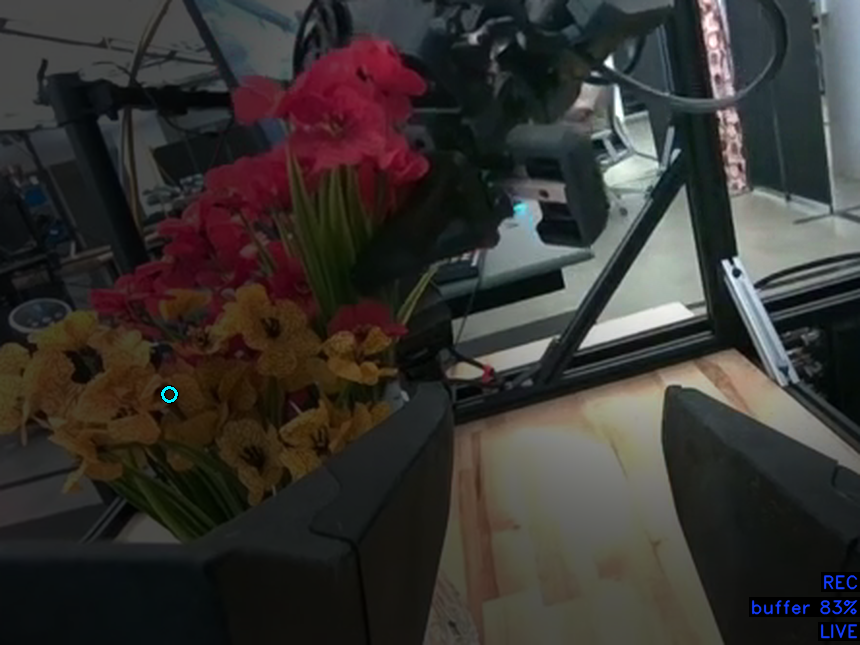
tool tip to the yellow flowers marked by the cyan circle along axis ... 0.11m
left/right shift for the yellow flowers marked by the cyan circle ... left by 0.13m
